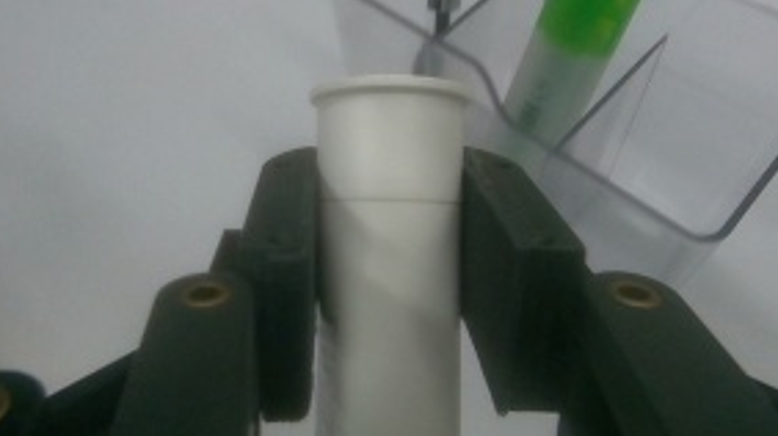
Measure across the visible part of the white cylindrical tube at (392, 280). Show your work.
True span ≈ 1.7 cm
Opposite edges: (326, 280), (456, 280)
Apparent span = 456 − 326 = 130 px
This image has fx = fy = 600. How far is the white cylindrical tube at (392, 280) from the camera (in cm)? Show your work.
Distance = focal length × true span / apparent span = 600 × 1.7 / 130 = 7.8 cm
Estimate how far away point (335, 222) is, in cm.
8.0
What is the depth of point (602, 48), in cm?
17.6
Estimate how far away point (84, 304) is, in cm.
24.3
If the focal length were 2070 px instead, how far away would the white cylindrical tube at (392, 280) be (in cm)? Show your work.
Distance = focal length × true span / apparent span = 2070 × 1.7 / 130 = 27.1 cm
